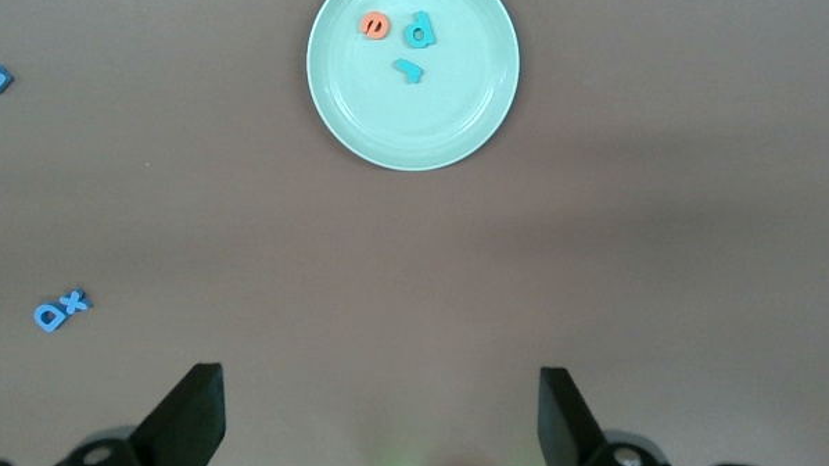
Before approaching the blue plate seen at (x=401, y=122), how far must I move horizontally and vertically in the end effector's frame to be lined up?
Left by 1 centimetre, up by 8 centimetres
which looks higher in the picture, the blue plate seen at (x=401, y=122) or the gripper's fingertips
The blue plate seen at (x=401, y=122)
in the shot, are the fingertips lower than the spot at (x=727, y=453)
No
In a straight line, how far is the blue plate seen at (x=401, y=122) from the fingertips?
Approx. 39 centimetres
